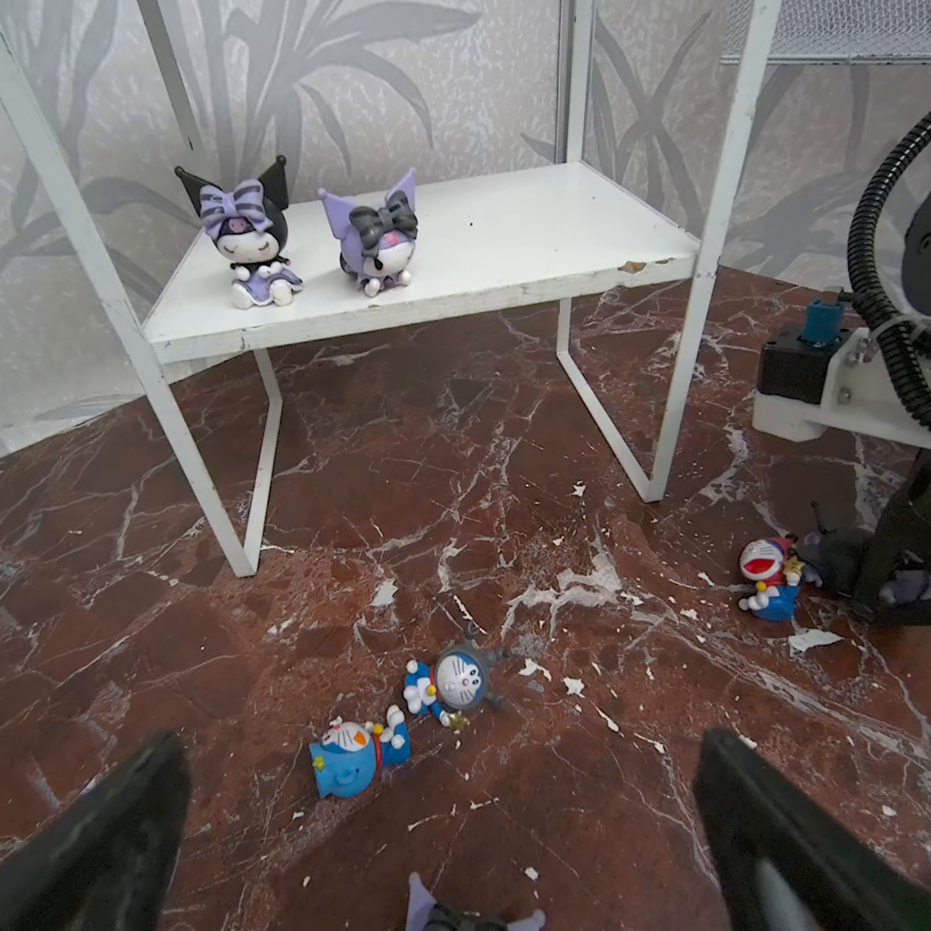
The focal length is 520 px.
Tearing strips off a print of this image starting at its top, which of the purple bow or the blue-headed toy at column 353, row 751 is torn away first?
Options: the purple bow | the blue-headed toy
the purple bow

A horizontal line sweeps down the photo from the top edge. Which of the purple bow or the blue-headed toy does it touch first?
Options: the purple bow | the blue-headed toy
the purple bow

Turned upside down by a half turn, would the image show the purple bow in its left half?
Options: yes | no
no

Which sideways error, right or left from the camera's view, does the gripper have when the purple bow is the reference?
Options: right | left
right

